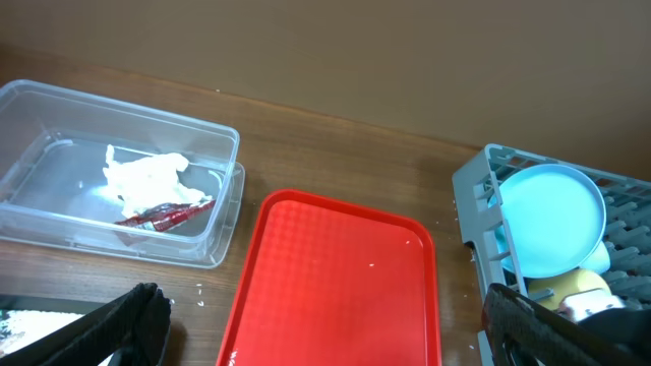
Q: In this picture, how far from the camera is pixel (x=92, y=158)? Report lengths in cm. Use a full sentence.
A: Pixel (x=92, y=158) has a depth from the camera of 51.6 centimetres.
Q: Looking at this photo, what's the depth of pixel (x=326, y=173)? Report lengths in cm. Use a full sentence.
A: In this image, the depth of pixel (x=326, y=173) is roughly 61.4 centimetres.
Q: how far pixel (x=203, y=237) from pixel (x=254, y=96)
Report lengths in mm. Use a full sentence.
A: The 3D distance between pixel (x=203, y=237) and pixel (x=254, y=96) comes to 368 millimetres.
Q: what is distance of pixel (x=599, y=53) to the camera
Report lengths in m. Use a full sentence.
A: The range from the camera to pixel (x=599, y=53) is 0.552 metres.
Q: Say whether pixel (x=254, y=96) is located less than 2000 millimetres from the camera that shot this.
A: yes
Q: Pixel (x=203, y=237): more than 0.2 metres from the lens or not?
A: yes
